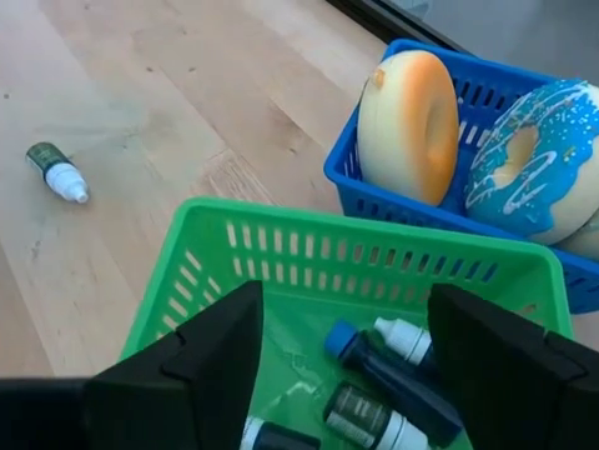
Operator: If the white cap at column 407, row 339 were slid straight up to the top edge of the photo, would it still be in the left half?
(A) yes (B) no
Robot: B
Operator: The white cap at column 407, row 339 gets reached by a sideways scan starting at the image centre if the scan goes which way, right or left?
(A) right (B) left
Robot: A
